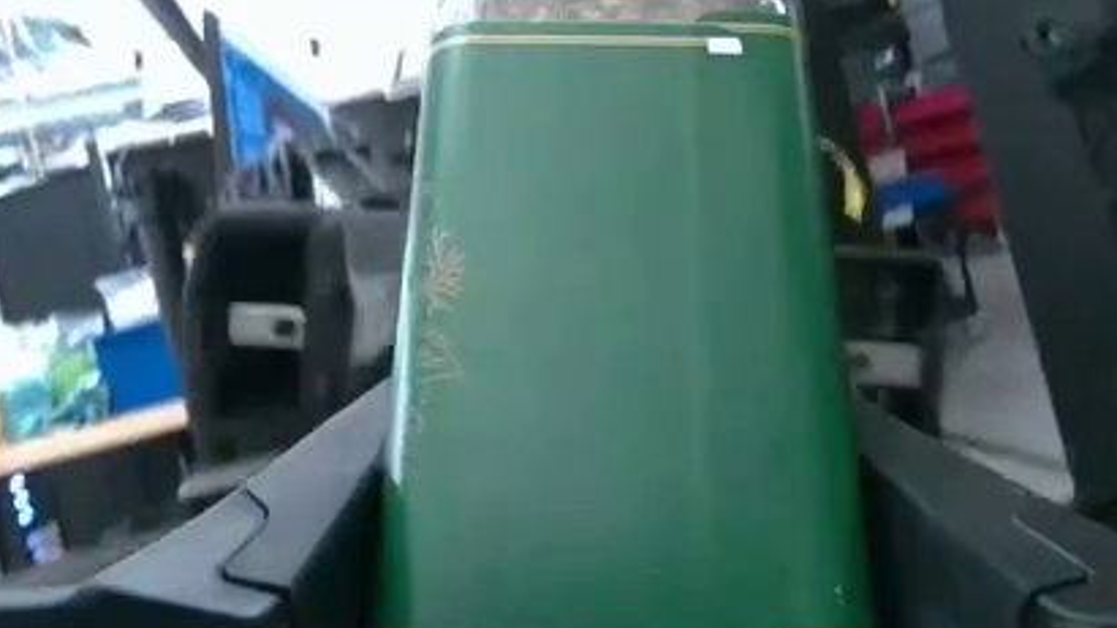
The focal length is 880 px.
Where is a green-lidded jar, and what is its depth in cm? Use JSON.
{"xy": [626, 536], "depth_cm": 7.8}
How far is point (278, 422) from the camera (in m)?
0.22
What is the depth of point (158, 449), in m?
2.41
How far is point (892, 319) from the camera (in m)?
0.22
